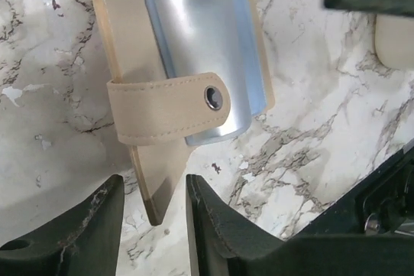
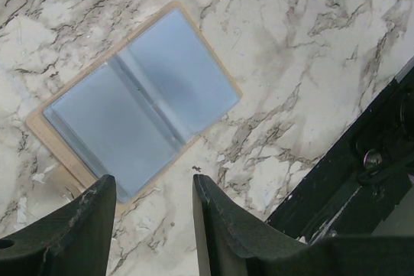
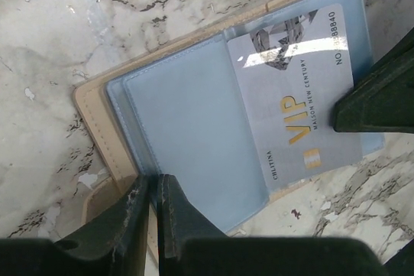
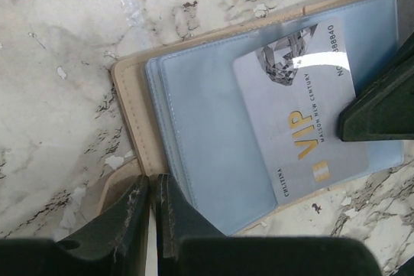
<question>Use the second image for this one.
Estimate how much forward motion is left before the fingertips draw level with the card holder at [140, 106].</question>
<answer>For the fingertips to be even with the card holder at [140, 106], the arm must advance 4.2 inches.</answer>
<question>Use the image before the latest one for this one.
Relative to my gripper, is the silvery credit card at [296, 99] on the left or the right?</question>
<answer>The side of the gripper that the silvery credit card at [296, 99] is on is the right.</answer>
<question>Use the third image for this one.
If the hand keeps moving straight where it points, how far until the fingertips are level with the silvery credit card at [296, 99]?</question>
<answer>Projected onto the approach axis, the distance from the fingertips to the silvery credit card at [296, 99] comes to 1.6 inches.</answer>
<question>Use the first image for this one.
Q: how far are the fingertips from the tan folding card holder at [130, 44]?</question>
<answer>Distance from the claw tips to the tan folding card holder at [130, 44] is estimated at 2.4 inches.</answer>
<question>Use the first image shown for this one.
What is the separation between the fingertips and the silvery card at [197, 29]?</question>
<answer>From the end effector fingertips to the silvery card at [197, 29] it is 3.5 inches.</answer>
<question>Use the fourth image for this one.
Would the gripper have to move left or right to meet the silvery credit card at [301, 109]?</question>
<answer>Relative to the end effector, the silvery credit card at [301, 109] falls on the right.</answer>
